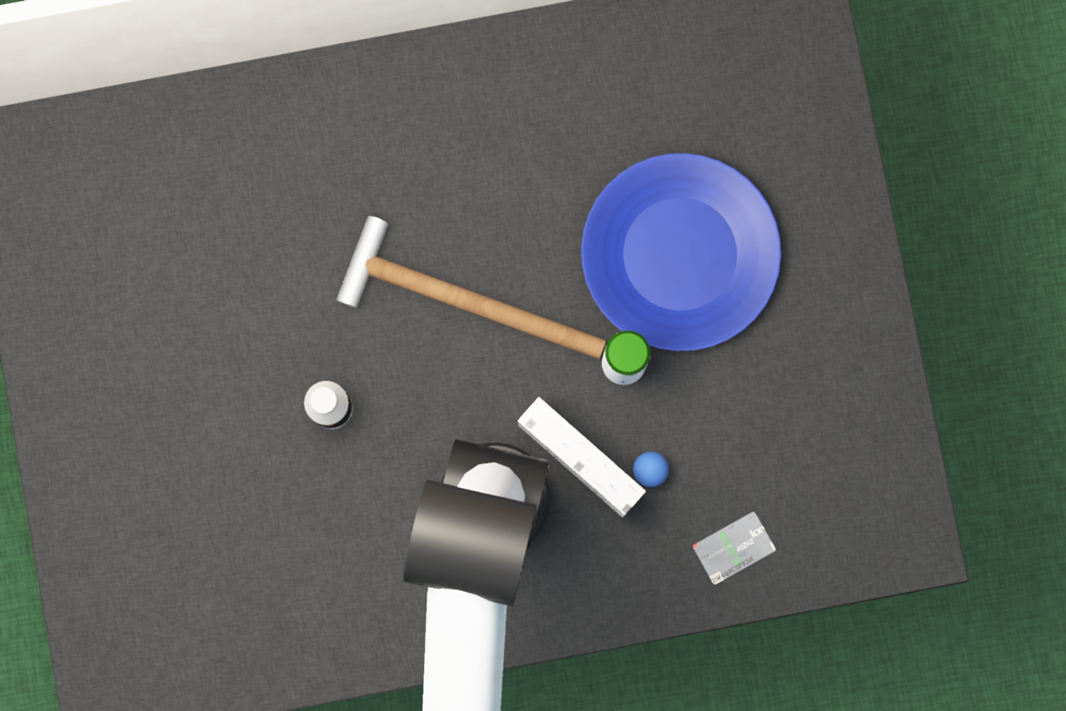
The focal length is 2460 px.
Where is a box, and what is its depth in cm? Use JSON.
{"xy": [580, 457], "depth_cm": 289.1}
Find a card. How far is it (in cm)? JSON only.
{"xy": [734, 548], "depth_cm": 296.5}
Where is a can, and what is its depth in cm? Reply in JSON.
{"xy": [625, 357], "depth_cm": 285.4}
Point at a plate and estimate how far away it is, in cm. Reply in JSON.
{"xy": [681, 251], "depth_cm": 299.7}
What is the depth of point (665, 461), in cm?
294.6
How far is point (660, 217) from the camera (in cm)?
300.1
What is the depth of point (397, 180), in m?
3.010
